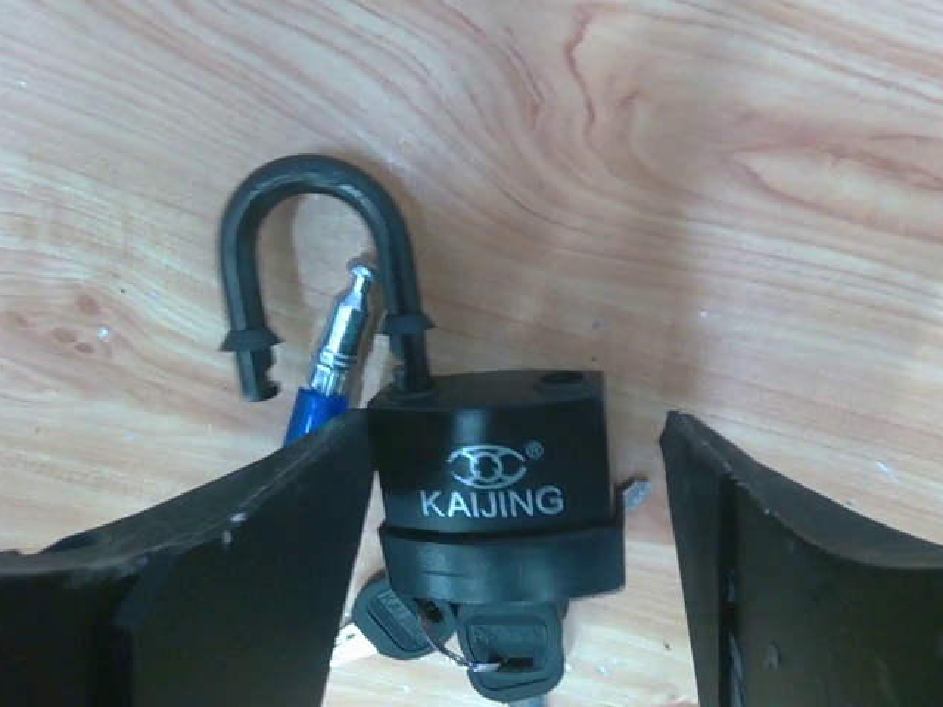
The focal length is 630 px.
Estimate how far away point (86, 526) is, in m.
0.17
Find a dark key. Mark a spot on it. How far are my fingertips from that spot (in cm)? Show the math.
Where the fingertips would meet: at (513, 426), depth ≈ 14.9 cm
Dark key: at (507, 632), depth ≈ 15.3 cm
Ahead = object depth - fingertip depth = 15.3 - 14.9 = 0.4 cm
Right of the fingertips ≈ -0.2 cm
Down from the fingertips ≈ 5.1 cm
Straight-line distance = sqrt(ahead^2 + right^2 + down^2) = sqrt(0.4^2 + (-0.2)^2 + 5.1^2) = 5.1 cm
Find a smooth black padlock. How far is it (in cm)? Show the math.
Position in the image: (504, 507)
Opposite edges: (384, 500), (610, 477)
Span in the image = sqrt((610 - 384)^2 + (500 - 477)^2) = 227 px
True span ≈ 4.9 cm
Depth = focal length * true span / span in the image = 630 * 4.9 / 227 = 13.6 cm
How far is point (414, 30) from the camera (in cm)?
13.2
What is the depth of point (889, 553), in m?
0.07
